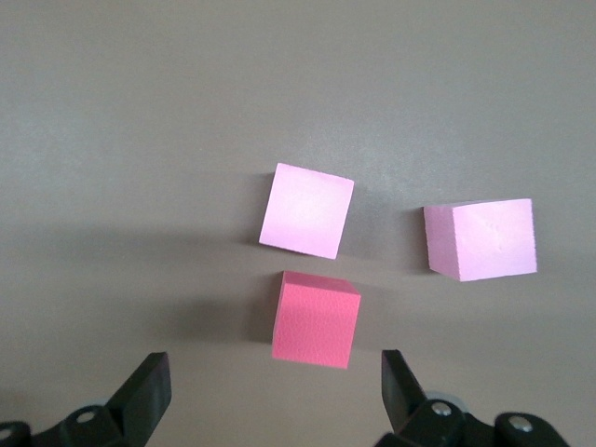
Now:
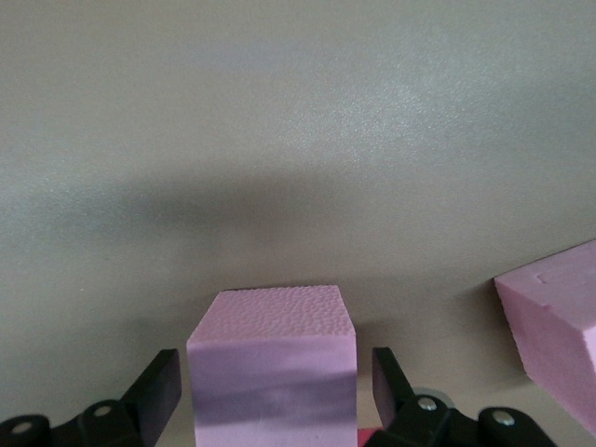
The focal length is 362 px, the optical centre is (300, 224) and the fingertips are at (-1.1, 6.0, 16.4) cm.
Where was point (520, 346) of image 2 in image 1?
[429, 253]
